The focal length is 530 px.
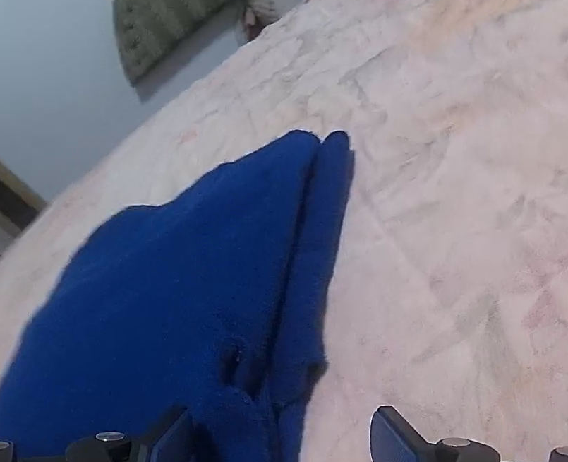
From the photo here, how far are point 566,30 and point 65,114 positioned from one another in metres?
1.462

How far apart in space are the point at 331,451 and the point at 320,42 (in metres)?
0.366

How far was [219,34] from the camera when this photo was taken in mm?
1405

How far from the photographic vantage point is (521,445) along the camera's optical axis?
0.119 m

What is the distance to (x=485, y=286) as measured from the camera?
6.47 inches

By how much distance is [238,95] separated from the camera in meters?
0.480

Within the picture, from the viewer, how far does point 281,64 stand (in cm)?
46.5

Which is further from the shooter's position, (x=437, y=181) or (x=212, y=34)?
(x=212, y=34)

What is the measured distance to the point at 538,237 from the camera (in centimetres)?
16.2

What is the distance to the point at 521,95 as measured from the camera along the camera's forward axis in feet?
0.708

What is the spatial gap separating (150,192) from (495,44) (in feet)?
1.002

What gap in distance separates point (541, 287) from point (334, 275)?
9.3cm

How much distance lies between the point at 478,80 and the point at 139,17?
128.2 cm

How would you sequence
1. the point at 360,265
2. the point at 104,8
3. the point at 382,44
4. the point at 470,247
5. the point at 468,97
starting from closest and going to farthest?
the point at 470,247, the point at 360,265, the point at 468,97, the point at 382,44, the point at 104,8

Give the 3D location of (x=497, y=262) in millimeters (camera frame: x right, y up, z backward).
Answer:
(72, -9, -167)

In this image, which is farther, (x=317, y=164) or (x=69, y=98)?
(x=69, y=98)

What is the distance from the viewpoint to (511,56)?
240mm

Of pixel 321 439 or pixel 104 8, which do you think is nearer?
pixel 321 439

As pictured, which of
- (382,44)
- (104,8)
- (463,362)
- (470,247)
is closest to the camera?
(463,362)

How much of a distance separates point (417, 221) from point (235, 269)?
0.263 feet

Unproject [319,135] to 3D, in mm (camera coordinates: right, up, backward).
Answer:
(21, 57, -313)

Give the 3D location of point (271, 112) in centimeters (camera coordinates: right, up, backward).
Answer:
(-1.0, 8.9, -39.2)

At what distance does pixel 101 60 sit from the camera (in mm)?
1390
